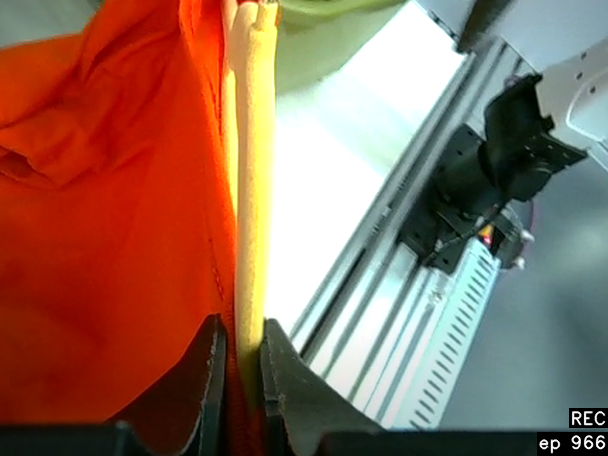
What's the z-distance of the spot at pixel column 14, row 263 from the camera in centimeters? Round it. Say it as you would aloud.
Thirty-two centimetres.
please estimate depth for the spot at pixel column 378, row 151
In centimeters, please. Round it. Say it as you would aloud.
Fifty-nine centimetres.
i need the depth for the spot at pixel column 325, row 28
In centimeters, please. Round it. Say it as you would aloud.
Forty-one centimetres.
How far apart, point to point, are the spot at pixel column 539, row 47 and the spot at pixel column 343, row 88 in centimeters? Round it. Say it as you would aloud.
Thirty-five centimetres.
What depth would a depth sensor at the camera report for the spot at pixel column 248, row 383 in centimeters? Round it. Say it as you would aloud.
Eleven centimetres.
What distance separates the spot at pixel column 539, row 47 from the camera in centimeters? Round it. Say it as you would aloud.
Eighty centimetres.
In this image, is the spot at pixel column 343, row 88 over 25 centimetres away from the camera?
Yes.
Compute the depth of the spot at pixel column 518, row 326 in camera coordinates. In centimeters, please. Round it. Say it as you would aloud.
Fifty-nine centimetres.
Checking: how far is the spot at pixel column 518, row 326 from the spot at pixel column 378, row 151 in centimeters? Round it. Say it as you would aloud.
Twenty-three centimetres.
